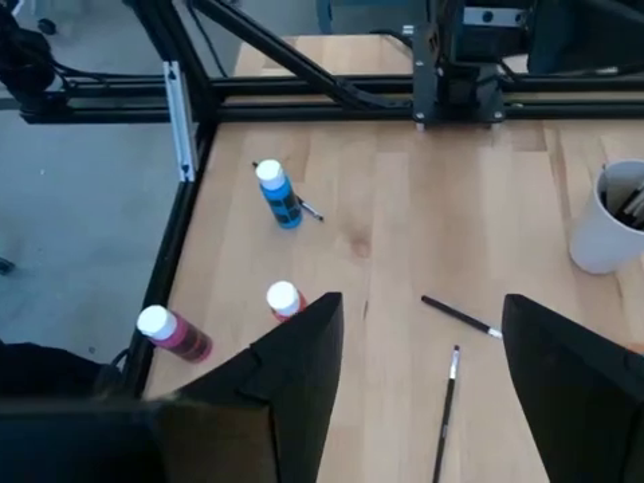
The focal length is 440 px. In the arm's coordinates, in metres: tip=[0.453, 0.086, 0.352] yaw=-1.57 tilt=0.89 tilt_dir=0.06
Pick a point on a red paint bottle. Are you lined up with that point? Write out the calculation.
Red paint bottle: at (176, 336)
Where the gripper would land, going straight down: (420, 445)
Error right in the picture ≈ -0.227 m
Error up in the picture ≈ 0.086 m
Picture right, in the arm's axes = (cos(yaw), sin(yaw)) = (cos(-1.57), sin(-1.57)) = (0.001, -1.000)
Picture up, in the arm's axes = (-sin(yaw), cos(yaw)) = (1.000, 0.001)
Move = error right × picture right + error up × picture up = -0.227 × (0.001, -1.000) + 0.086 × (1.000, 0.001) = (0.086, 0.227) m
New position = tip + move = (0.453, 0.086) + (0.086, 0.227) = (0.539, 0.313) m
Length of the move = √(0.086² + 0.227²) = 0.243 m
Lined up (within 0.02 m)? 0.243 ≥ 0.02, so no
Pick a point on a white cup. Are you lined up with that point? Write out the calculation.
White cup: at (608, 242)
Where the gripper would land, going straight down: (420, 445)
Error right in the picture ≈ 0.192 m
Error up in the picture ≈ 0.177 m
Picture right, in the arm's axes = (cos(yaw), sin(yaw)) = (cos(-1.57), sin(-1.57)) = (0.001, -1.000)
Picture up, in the arm's axes = (-sin(yaw), cos(yaw)) = (1.000, 0.001)
Move = error right × picture right + error up × picture up = 0.192 × (0.001, -1.000) + 0.177 × (1.000, 0.001) = (0.177, -0.192) m
New position = tip + move = (0.453, 0.086) + (0.177, -0.192) = (0.630, -0.106) m
Length of the move = √(0.177² + (-0.192)²) = 0.261 m
Lined up (within 0.02 m)? 0.261 ≥ 0.02, so no
